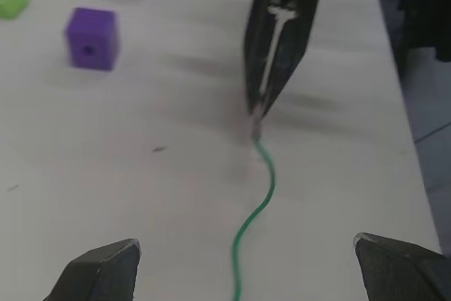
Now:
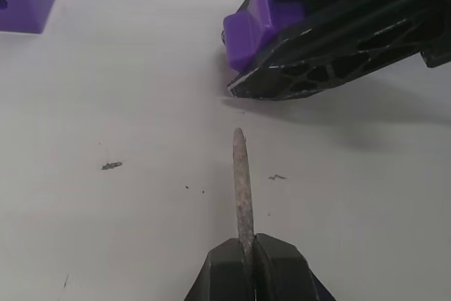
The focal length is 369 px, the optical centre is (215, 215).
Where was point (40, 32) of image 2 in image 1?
[112, 70]
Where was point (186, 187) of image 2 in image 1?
[207, 163]
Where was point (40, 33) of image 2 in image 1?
[112, 70]
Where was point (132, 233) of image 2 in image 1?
[174, 185]
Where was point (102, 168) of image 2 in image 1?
[155, 150]
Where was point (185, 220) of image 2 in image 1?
[206, 180]
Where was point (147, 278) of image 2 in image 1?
[183, 208]
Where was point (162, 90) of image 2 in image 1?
[191, 109]
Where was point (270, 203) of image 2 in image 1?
[257, 174]
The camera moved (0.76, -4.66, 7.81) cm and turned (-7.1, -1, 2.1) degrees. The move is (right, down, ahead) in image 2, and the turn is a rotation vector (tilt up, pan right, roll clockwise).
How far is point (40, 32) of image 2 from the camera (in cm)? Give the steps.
Match in image 1: (112, 70)
Lens distortion: small
With the camera's turn undone = (112, 70) rotated by (7.1, 1, -2.1) degrees = (107, 19)
Parallax in x = 107 − 40 = 67 px
Pixels from centre = 107 − 215 = -108 px
Depth = (focal length × move right − pixels from centre × move ahead) ÷ parallax = (369 × 0.76 − (-108) × 7.81) ÷ 67 = (280.44 − (-843.48)) ÷ 67 = 1123.92 ÷ 67 = 16.8 cm
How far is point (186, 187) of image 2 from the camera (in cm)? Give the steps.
Match in image 1: (207, 163)
Lens distortion: small
With the camera's turn undone = (207, 163) rotated by (7.1, 1, -2.1) degrees = (211, 116)
Parallax in y = 116 − 187 = -71 px
Pixels from centre = 116 − 215 = -99 px
Depth = (focal length × move down − pixels from centre × move ahead) ÷ parallax = (369 × (-4.66) − (-99) × 7.81) ÷ (-71) = (-1719.54 − (-773.19)) ÷ (-71) = -946.35 ÷ (-71) = 13.3 cm
